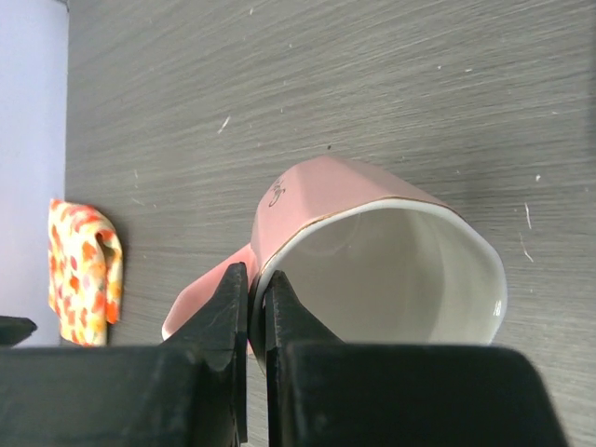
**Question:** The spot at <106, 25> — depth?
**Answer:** 62.1 centimetres.

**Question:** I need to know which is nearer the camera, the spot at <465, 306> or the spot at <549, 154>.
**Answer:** The spot at <465, 306>.

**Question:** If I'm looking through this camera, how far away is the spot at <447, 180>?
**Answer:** 30.4 centimetres.

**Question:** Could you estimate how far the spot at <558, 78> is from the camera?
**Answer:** 26.6 centimetres.

